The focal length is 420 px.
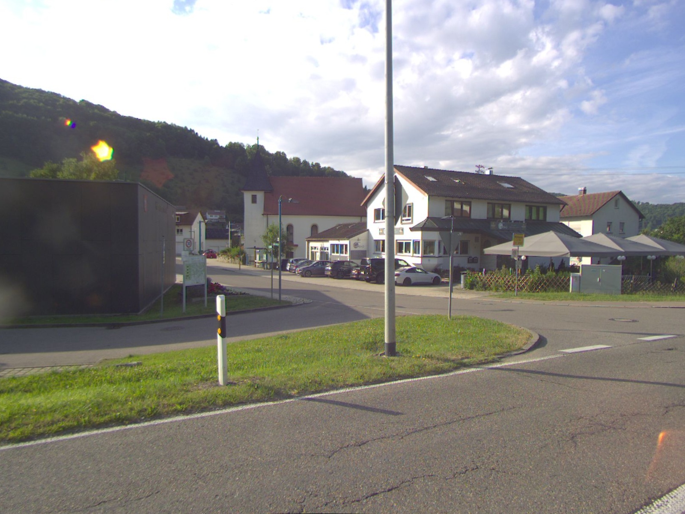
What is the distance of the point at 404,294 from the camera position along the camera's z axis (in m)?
22.4

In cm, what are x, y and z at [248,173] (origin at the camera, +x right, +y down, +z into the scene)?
(-1550, -1327, 6913)

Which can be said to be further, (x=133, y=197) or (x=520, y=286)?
(x=520, y=286)

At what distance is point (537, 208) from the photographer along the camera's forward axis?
41830 millimetres

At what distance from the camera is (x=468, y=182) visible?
3986 cm

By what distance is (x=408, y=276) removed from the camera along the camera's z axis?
105ft

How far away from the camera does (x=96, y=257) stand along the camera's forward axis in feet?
59.3

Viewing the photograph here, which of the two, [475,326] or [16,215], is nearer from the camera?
[475,326]

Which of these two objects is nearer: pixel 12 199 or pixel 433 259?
pixel 12 199

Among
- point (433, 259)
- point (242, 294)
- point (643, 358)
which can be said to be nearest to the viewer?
point (643, 358)

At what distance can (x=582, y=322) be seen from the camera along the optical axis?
39.3 ft

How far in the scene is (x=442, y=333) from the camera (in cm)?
999

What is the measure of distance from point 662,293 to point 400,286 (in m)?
13.8

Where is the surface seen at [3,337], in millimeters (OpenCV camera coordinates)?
(-10498, 2396, 12545)

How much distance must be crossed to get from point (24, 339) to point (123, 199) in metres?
7.68

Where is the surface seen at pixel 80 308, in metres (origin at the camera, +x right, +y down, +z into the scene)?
(-11.50, 2.15, 17.94)

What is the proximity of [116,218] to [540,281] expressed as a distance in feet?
75.1

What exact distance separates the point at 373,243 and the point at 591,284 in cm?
2276

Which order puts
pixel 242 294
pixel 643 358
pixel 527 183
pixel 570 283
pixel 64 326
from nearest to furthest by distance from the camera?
pixel 643 358
pixel 64 326
pixel 242 294
pixel 570 283
pixel 527 183

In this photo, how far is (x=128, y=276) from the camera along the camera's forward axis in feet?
60.5

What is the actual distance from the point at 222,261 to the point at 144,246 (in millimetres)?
38402

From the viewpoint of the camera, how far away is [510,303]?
59.6 ft

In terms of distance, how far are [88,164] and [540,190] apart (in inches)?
2118
